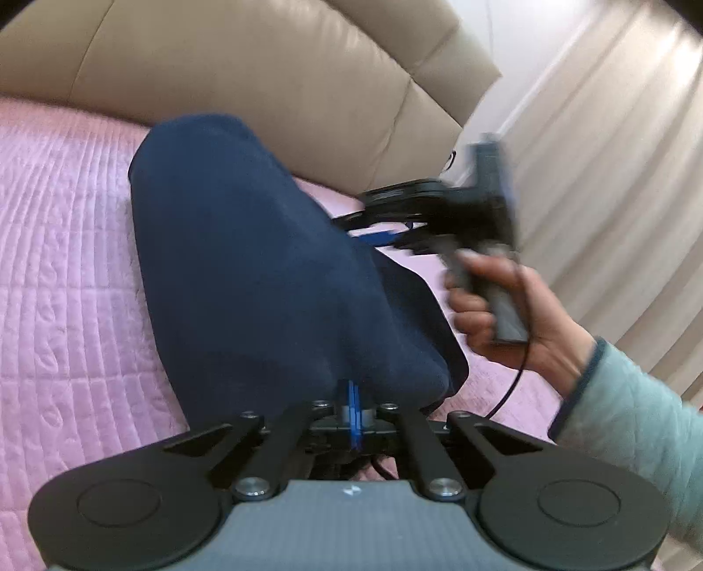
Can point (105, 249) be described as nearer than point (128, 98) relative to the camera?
Yes

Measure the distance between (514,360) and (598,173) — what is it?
3.866 ft

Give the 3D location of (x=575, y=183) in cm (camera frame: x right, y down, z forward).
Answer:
(88.1, -48.6, 98.2)

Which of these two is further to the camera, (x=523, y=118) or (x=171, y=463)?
(x=523, y=118)

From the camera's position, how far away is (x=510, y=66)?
90.9 centimetres

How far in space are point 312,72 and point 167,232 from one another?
0.470 metres

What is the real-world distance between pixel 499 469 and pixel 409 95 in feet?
2.600

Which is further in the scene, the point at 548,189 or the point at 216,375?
the point at 548,189

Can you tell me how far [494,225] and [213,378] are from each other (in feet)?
0.825

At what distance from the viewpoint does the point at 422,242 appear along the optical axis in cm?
30.8

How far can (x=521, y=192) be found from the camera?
1.150 metres

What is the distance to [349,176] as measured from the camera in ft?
2.265

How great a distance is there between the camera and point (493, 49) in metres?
0.724

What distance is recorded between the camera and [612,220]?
2.930 feet

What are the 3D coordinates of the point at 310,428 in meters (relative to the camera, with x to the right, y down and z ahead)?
(-0.012, 0.038, 0.098)

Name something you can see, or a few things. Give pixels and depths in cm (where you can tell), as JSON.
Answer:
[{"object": "pink quilted bedspread", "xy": [57, 246]}, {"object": "dark navy garment", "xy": [246, 264]}, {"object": "beige padded headboard", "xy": [273, 75], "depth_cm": 42.3}, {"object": "black cable", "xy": [514, 383]}]

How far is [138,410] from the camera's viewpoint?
146 millimetres

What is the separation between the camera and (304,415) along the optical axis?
0.317 feet
